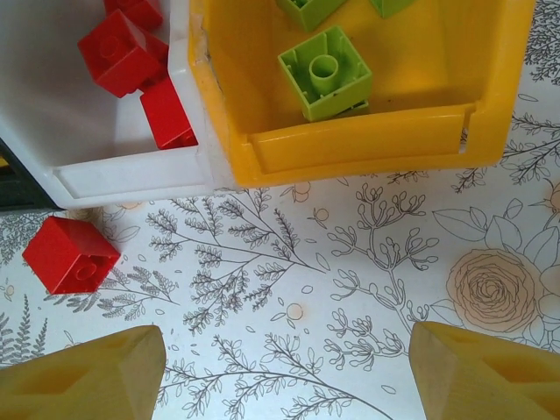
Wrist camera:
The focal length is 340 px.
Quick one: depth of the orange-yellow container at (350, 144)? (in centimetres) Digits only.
15.0
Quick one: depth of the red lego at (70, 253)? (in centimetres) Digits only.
20.1
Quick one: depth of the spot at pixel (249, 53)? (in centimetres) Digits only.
17.5
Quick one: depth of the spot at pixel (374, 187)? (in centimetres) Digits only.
18.4
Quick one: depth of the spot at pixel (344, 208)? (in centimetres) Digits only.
18.7
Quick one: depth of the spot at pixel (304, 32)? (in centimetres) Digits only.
20.8
